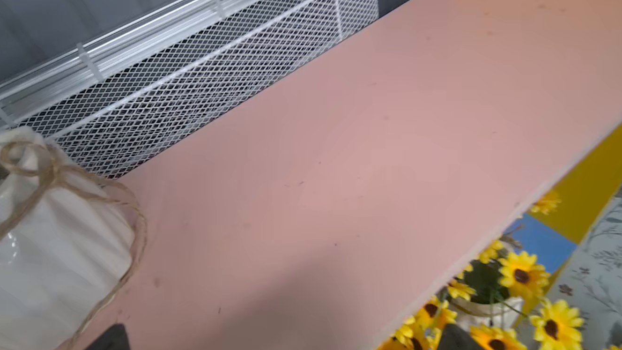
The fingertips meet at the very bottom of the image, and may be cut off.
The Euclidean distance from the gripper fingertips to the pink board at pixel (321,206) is 9.3 cm.
